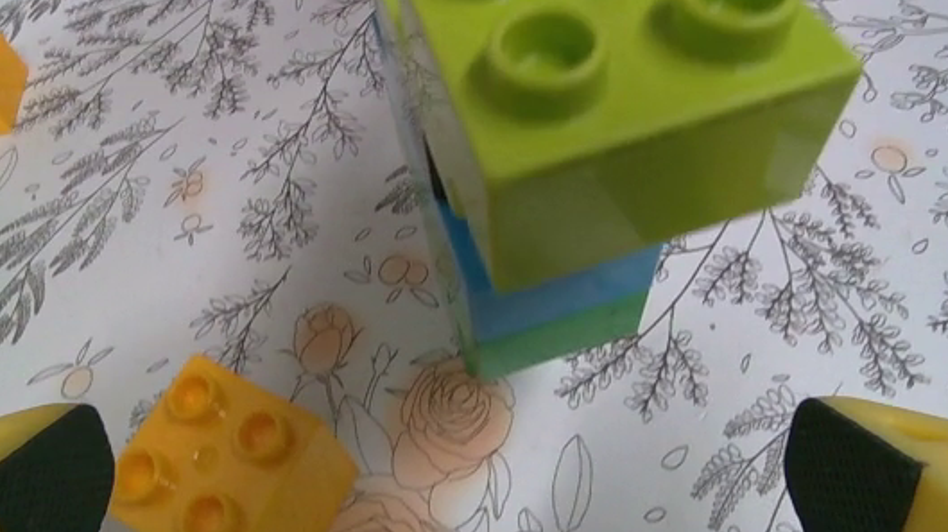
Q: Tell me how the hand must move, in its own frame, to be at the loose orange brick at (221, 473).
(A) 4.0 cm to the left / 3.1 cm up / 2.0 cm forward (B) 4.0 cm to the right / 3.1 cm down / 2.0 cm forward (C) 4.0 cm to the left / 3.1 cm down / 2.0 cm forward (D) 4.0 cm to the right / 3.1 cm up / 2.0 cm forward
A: (C)
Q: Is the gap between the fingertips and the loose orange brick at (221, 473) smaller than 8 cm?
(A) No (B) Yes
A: (B)
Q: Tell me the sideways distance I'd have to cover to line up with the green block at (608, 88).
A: 1.2 cm to the right.
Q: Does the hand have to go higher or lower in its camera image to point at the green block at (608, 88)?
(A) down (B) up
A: (B)
